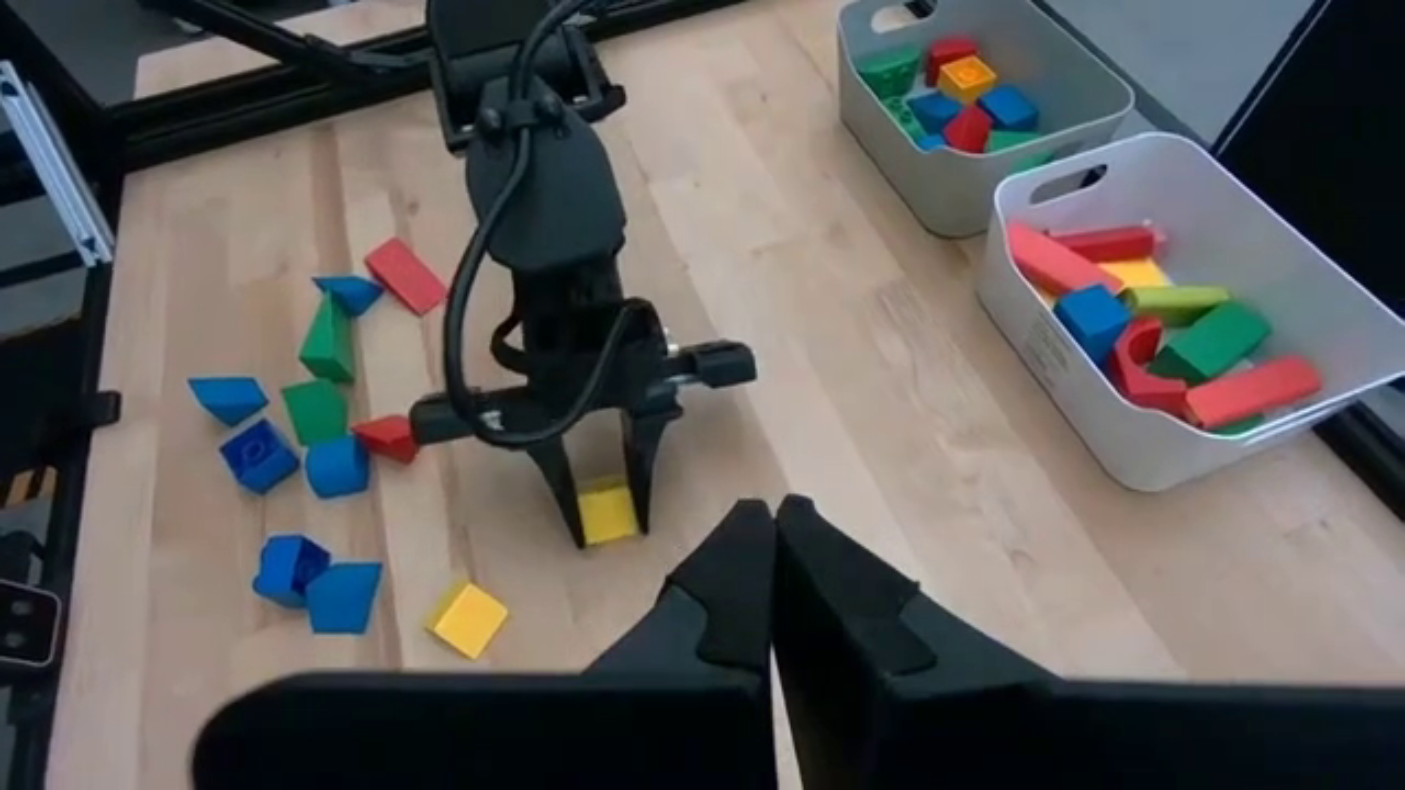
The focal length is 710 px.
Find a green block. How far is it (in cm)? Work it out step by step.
Position in the image: (315, 402)
Endpoints: (310, 383), (324, 440)
Span in the image = √((324 − 310)² + (440 − 383)²) = 59 px
Real span ≈ 3.8 cm
Distance from the camera = focal length × real span / span in the image = 710 × 3.8 / 59 = 45.7 cm
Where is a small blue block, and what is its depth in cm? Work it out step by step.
Position in the image: (260, 459)
Endpoints: (240, 432), (277, 481)
Span in the image = √((277 − 240)² + (481 − 432)²) = 61 px
Real span ≈ 4.0 cm
Distance from the camera = focal length × real span / span in the image = 710 × 4.0 / 61 = 46.6 cm
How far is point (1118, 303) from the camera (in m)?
0.397
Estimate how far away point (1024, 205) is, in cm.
44.8
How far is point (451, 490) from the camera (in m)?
0.438
